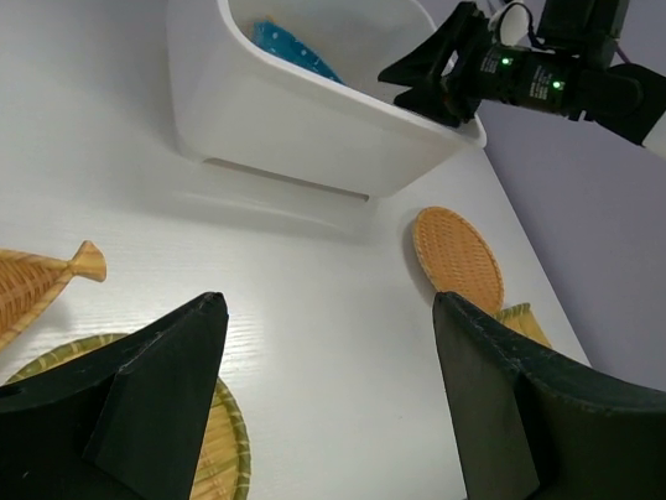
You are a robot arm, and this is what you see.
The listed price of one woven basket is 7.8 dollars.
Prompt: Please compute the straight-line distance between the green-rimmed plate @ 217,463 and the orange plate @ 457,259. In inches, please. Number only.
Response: 17.9

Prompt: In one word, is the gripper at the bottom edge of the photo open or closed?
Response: Open

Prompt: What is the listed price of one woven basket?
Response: The listed price of one woven basket is 7.8 dollars.

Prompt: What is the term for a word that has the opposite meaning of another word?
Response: A word with the opposite meaning of another word is called an antonym.

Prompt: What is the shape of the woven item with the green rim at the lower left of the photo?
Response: Round and flat

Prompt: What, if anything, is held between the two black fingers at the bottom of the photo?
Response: Nothing is held between the two black fingers.

